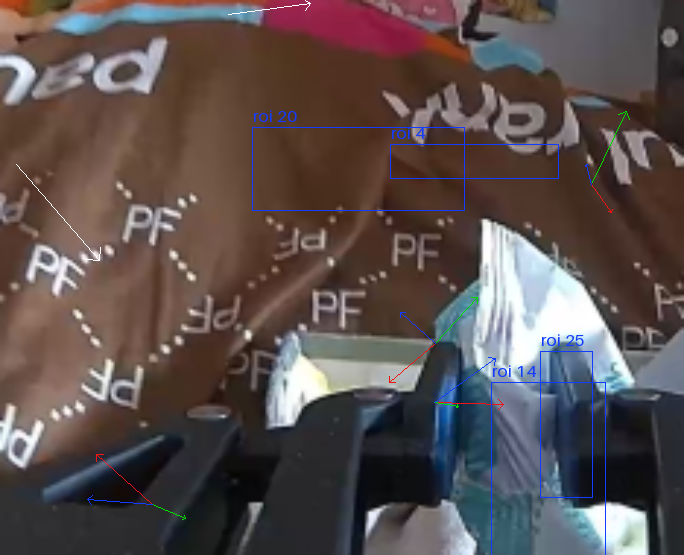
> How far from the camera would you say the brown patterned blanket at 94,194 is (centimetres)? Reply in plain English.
Approximately 45.7cm.
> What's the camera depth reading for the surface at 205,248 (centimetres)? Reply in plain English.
46.1cm, roughly.
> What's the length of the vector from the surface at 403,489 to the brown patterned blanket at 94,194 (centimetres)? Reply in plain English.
Roughly 40.1cm.
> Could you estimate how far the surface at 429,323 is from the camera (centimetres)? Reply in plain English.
Approximately 46.9cm.
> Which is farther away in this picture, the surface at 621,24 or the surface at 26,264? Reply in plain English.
That's the surface at 621,24.
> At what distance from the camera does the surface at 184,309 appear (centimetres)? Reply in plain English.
The depth is 43.3cm.
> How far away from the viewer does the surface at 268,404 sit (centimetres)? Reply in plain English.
It's roughly 36.9cm from the lens.
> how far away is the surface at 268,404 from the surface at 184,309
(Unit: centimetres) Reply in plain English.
roughly 9.4cm
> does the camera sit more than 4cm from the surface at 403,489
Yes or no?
yes
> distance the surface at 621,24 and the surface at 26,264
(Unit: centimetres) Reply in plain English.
It comes to 95.5cm.
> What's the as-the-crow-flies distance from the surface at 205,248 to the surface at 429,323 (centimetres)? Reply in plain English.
About 14.6cm apart.
